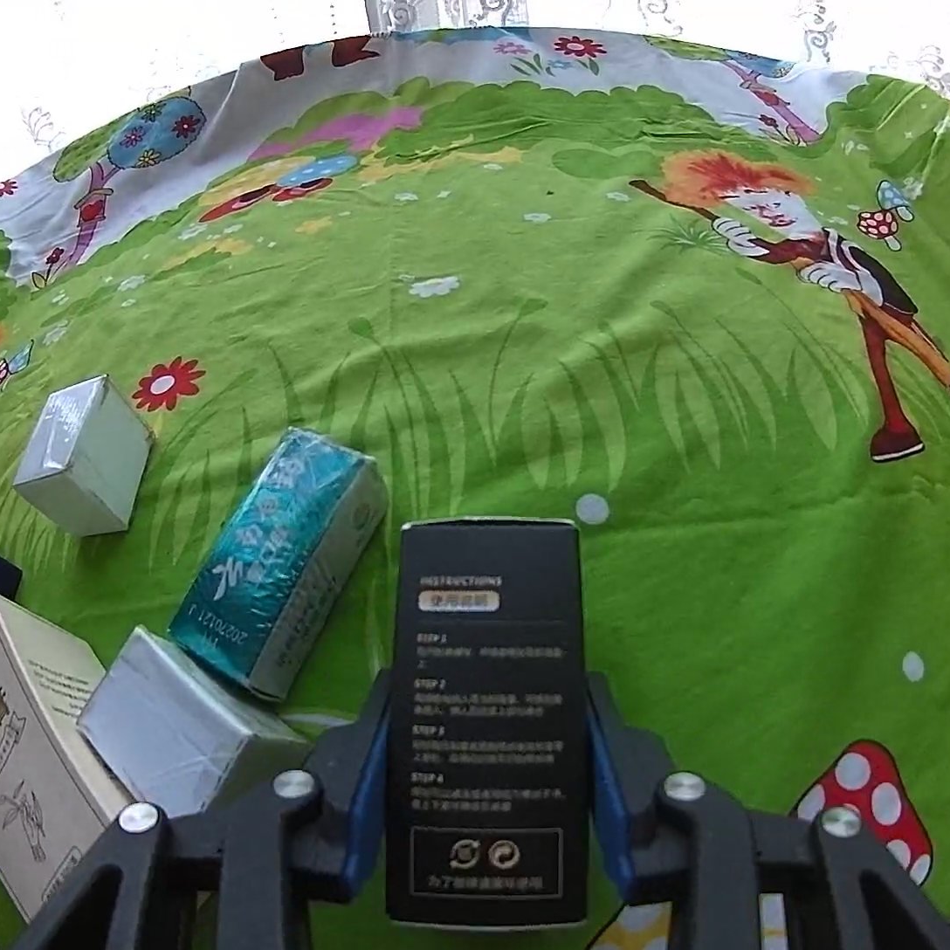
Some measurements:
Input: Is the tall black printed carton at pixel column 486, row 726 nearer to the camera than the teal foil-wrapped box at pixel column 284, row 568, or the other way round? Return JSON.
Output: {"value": "tall black printed carton"}
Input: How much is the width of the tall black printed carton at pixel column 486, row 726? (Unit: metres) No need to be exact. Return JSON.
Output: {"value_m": 0.04}
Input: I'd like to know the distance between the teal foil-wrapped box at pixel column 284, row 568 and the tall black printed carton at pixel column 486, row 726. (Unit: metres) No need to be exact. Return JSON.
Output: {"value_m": 0.07}
